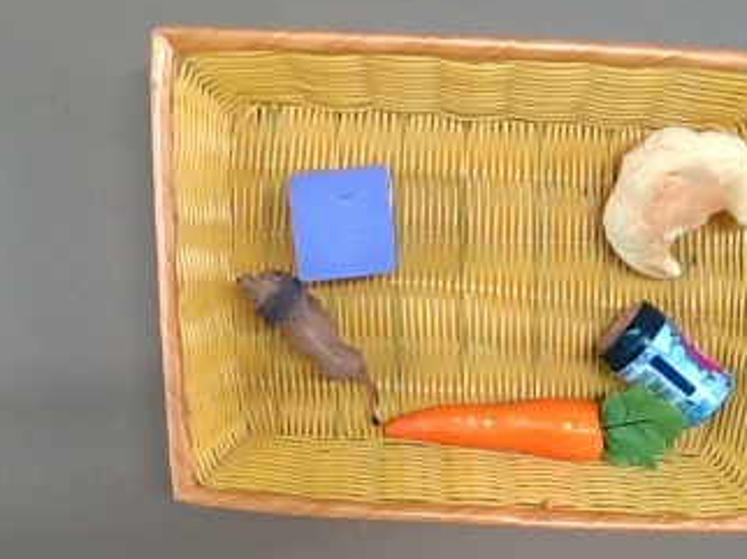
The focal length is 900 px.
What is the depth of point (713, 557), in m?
0.622
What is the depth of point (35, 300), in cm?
60.2
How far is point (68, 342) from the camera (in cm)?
60.6
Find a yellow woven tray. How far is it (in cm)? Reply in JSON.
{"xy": [504, 138], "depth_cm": 57.7}
